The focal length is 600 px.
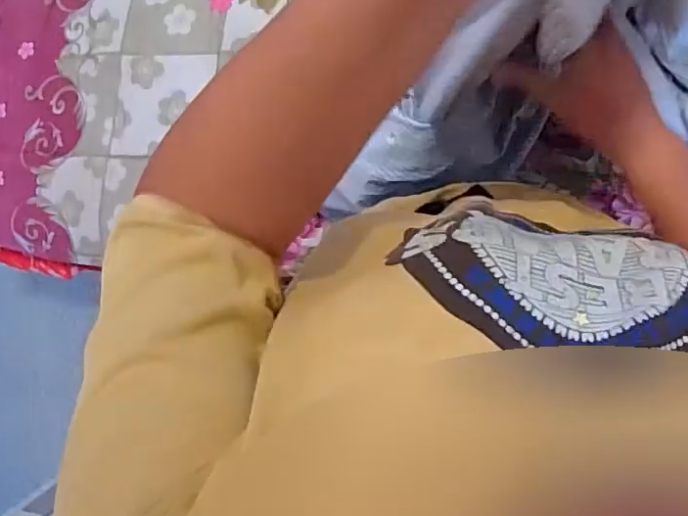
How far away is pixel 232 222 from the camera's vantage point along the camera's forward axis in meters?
0.34

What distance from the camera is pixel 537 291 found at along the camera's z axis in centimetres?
28.5

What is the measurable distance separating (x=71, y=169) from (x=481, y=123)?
79.9 centimetres

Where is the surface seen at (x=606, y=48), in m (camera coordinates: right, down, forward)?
(0.197, -0.157, 0.405)

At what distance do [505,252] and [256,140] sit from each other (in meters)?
0.14

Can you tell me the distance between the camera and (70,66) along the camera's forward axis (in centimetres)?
108.7

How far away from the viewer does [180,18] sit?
3.393ft

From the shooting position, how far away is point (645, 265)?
0.30 m

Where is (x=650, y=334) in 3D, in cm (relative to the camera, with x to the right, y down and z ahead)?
(14.5, 4.2, 26.6)

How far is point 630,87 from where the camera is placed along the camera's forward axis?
40.4 cm

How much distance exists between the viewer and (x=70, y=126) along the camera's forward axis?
1096 millimetres

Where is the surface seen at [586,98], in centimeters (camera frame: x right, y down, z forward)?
(18.6, -12.1, 42.7)

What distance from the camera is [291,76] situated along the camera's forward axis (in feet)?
0.91

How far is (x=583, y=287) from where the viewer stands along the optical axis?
11.59 inches
